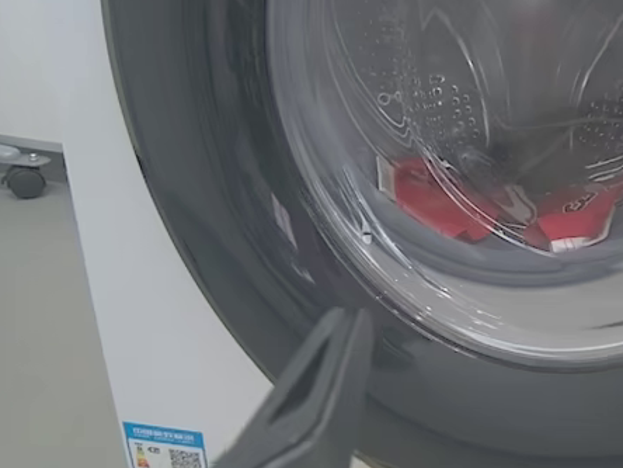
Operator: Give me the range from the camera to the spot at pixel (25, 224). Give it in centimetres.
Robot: 109.2 centimeters
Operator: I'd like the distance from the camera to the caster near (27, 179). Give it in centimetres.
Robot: 123.8 centimeters
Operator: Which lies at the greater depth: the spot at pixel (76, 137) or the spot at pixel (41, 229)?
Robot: the spot at pixel (41, 229)
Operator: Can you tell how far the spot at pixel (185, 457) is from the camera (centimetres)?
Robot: 66.1 centimeters
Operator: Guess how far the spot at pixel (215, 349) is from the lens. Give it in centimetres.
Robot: 59.4 centimeters
